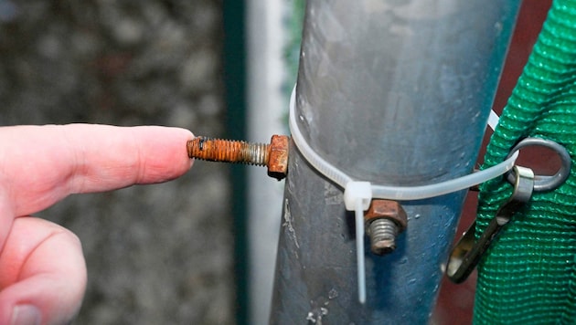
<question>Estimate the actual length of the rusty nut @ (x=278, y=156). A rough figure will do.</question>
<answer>14 mm</answer>
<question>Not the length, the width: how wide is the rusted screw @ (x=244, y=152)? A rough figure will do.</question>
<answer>7 mm</answer>
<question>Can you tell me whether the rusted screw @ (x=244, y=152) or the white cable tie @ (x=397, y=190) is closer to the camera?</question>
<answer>the white cable tie</answer>
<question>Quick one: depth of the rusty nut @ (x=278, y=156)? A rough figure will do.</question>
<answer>299 mm</answer>
